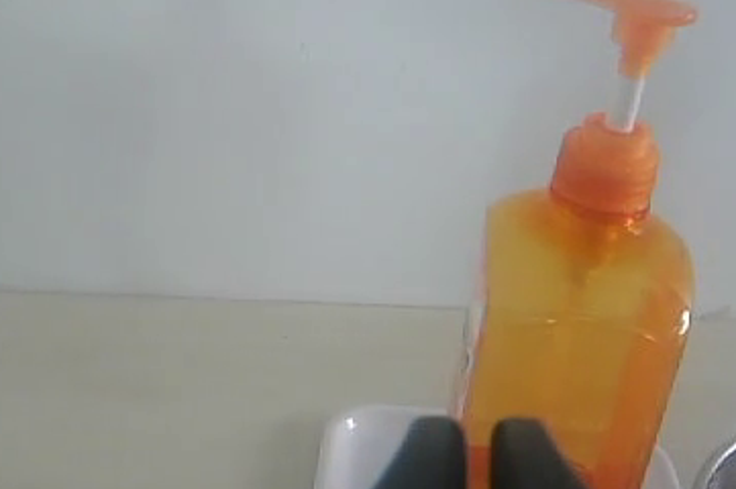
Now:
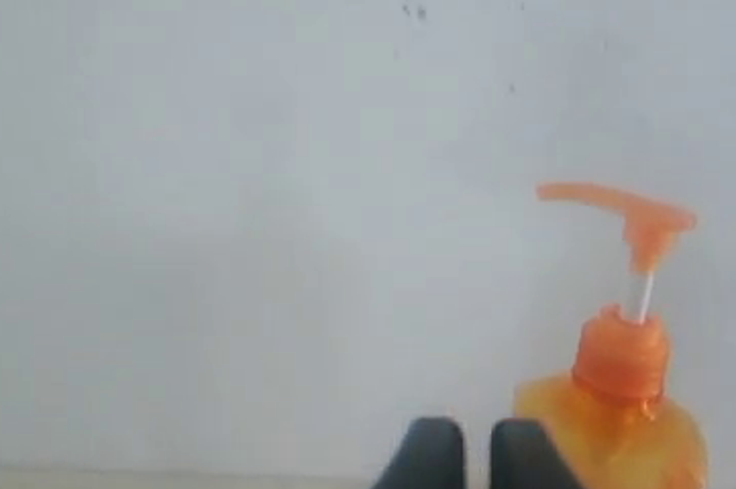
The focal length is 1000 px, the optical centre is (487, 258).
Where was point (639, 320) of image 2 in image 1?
[626, 129]
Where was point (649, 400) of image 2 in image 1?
[634, 215]
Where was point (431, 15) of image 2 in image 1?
out of view
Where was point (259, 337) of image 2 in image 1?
[217, 149]
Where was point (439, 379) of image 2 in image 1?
[411, 195]
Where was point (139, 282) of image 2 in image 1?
[81, 87]
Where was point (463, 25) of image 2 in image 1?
out of view
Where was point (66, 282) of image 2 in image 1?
out of view
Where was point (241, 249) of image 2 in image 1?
[191, 52]
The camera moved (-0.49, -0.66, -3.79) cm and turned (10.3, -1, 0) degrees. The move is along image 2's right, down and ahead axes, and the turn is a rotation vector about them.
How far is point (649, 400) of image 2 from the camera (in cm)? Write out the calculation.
Match in image 1: (634, 215)
Lens distortion: small
Without the rotation = (634, 215) rotated by (-10.3, 1, 0) degrees = (653, 396)
Parallax in x = 653 - 649 = 4 px, too small to triangulate
Estimated depth ≈ 37.9 cm
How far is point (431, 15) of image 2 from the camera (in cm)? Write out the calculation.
Match in image 1: out of view, so can't triangulate
Estimated depth ≈ 56.9 cm
